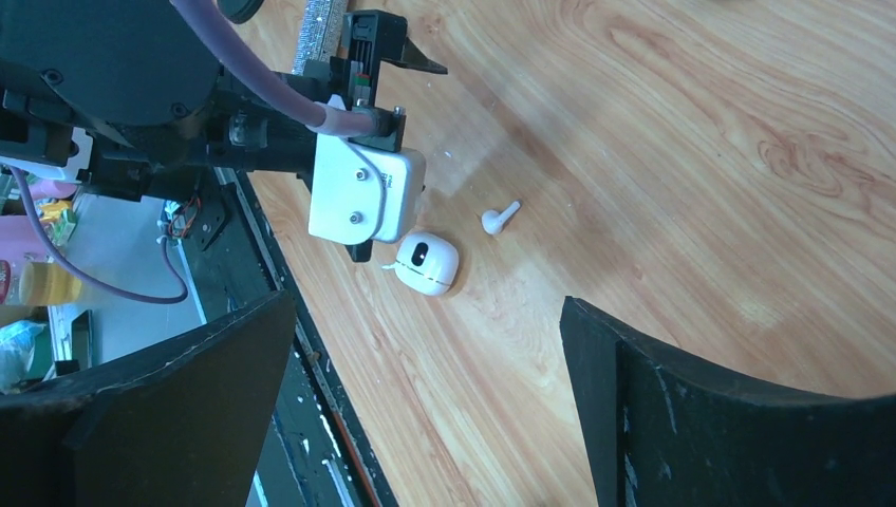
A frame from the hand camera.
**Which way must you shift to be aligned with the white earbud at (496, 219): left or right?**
Right

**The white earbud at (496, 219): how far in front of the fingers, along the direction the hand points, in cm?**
14.6 centimetres

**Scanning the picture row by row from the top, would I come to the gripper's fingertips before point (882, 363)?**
Yes

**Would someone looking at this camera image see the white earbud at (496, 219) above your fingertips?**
Yes

